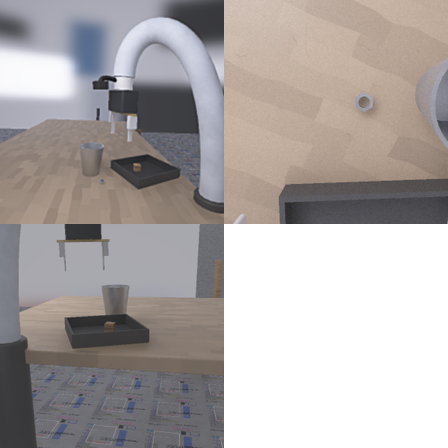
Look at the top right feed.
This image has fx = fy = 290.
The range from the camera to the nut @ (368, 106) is 273 millimetres.
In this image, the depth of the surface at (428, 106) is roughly 195 millimetres.
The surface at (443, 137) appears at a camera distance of 186 millimetres.
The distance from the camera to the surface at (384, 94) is 279 millimetres.
